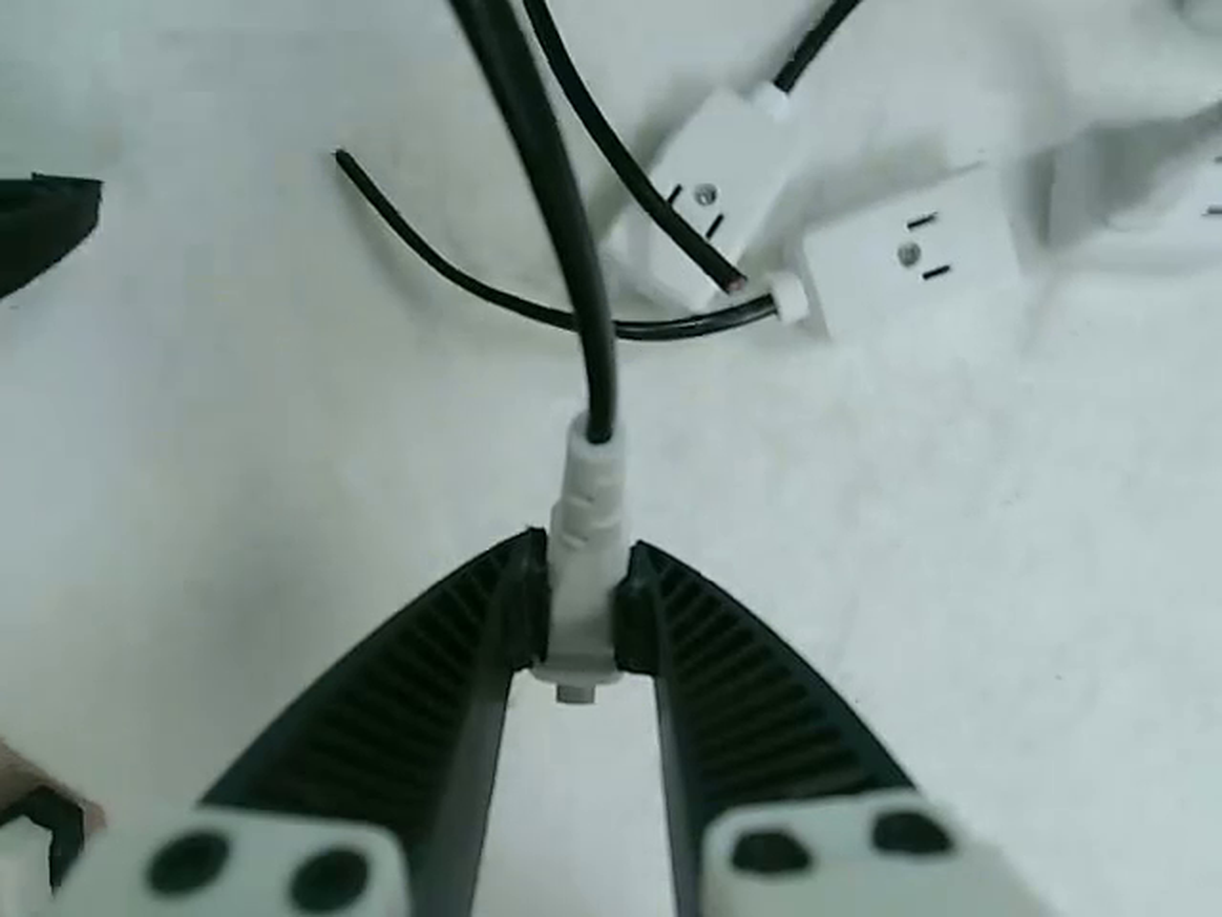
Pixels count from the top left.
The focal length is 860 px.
(1) Were both items moved onto the same ray from the camera without changing their distances, which would be the occluded one, the white outlet socket block seen at (919, 239) or the white two-prong plug seen at (587, 512)?
Solution: The white outlet socket block.
(2) If the two were slid sideways, each keeping its distance from the camera, until they overlapped in the picture, which of the white two-prong plug seen at (587, 512) or the white outlet socket block seen at (919, 239) would be on top?
Solution: The white two-prong plug.
(3) A point one quarter of the way from the white two-prong plug seen at (587, 512) toward the white outlet socket block seen at (919, 239) lies on which side of the white two-prong plug seen at (587, 512), right or left?
Solution: Right.
(4) Does a rightward nudge carry the white outlet socket block seen at (919, 239) toward the centre or away from the centre of the image?
Solution: Away from the centre.
